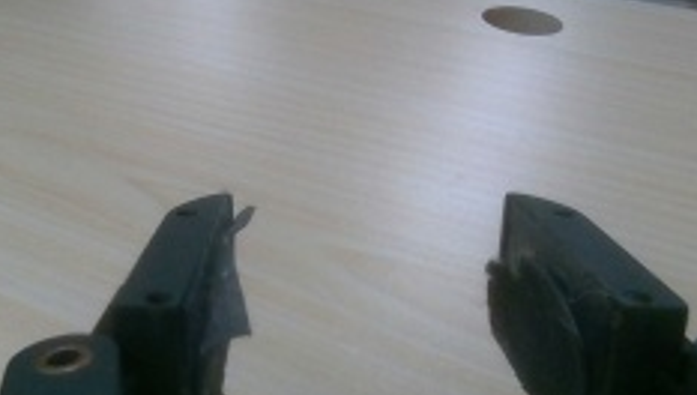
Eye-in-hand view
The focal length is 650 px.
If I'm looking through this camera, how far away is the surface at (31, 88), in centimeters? The surface at (31, 88) sits about 30.3 centimeters away.
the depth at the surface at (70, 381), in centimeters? It's roughly 6.2 centimeters from the lens.
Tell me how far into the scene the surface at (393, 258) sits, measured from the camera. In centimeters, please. 22.3 centimeters.
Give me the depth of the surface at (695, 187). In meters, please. That's 0.274 meters.
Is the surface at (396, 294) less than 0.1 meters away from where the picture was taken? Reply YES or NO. NO
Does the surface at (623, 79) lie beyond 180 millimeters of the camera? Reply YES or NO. YES
